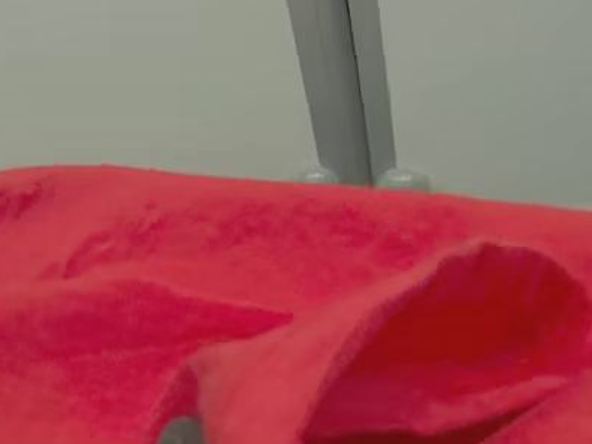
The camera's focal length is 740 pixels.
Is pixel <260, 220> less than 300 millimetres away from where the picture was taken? Yes.
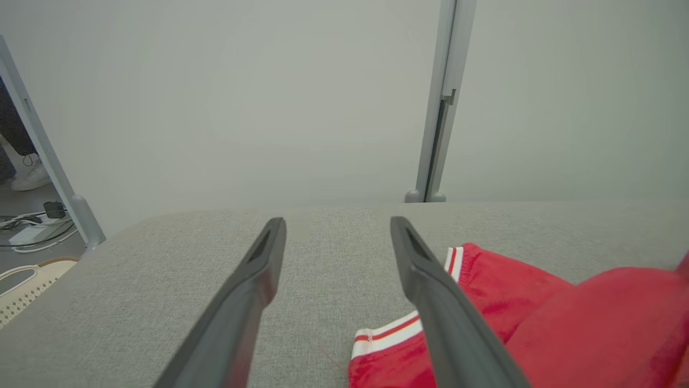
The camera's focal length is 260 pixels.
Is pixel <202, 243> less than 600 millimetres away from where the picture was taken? Yes.
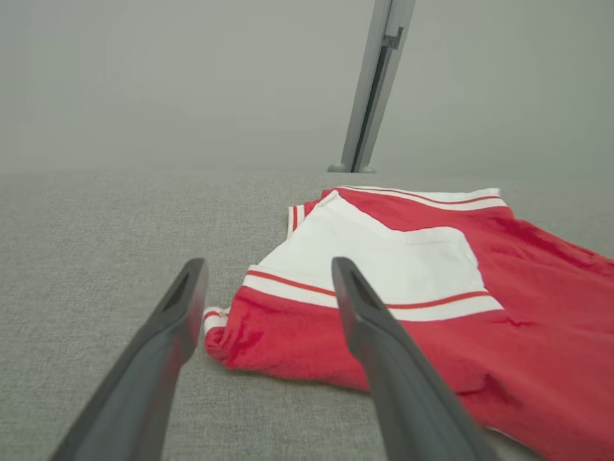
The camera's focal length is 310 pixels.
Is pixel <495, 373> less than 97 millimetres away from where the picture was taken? No.
